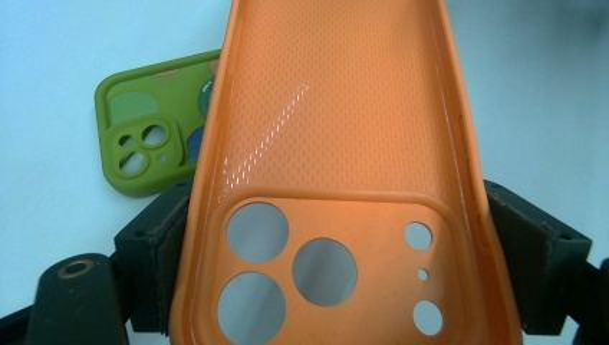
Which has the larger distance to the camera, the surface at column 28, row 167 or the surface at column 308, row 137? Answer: the surface at column 28, row 167
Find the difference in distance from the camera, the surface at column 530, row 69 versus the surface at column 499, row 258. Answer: around 5.6 in
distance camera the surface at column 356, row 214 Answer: around 3.4 in
